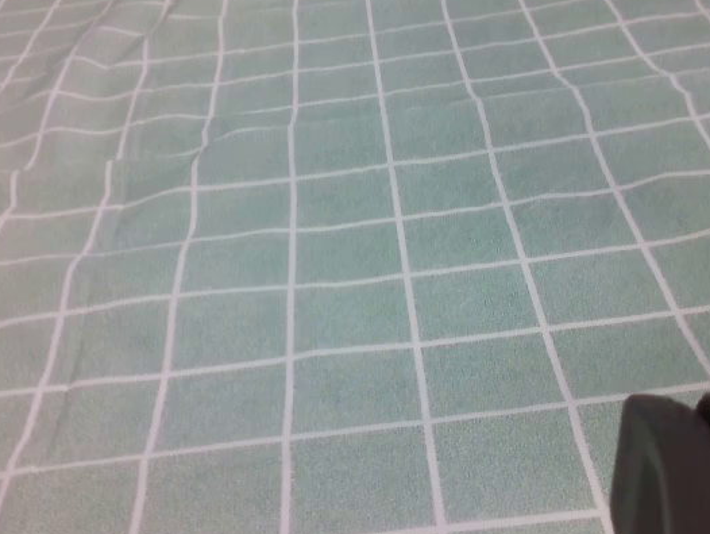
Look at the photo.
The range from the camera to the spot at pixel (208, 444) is 27.5 cm.
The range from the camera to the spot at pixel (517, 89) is 41.7 cm.
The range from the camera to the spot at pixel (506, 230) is 33.5 cm.
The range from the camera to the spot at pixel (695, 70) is 40.5 cm.
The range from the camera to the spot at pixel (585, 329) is 29.0 cm.
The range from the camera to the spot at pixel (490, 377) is 28.0 cm.
